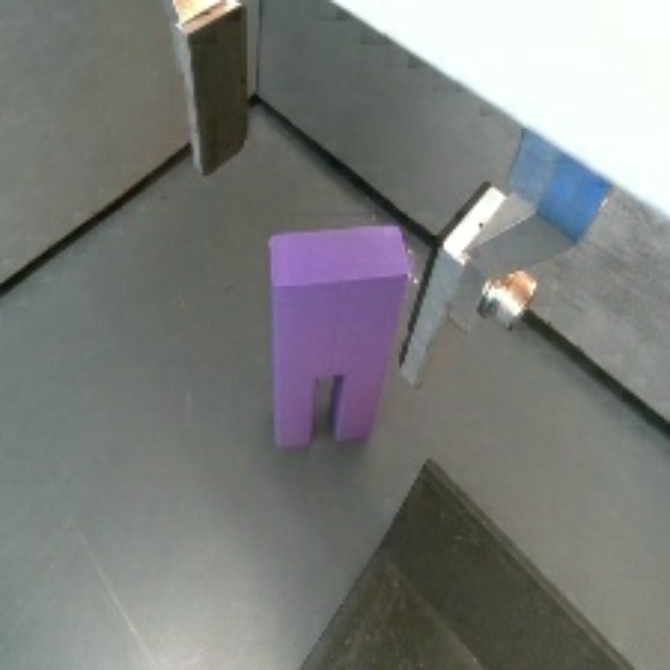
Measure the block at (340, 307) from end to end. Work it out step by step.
Physical size ≈ 9.9 cm
Endpoints: (340, 230), (340, 439)
Size in the image = 439 - 230 = 209 px
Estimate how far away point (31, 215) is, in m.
0.303
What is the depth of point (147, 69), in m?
0.323
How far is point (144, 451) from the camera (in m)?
0.253
